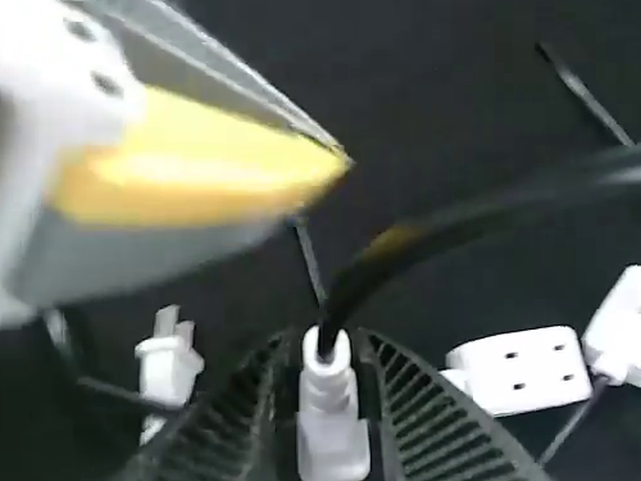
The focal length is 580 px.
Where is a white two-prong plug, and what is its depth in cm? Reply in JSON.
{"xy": [332, 430], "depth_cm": 12.2}
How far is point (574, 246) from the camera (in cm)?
27.1
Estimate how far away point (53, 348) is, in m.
0.200
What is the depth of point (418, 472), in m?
0.087
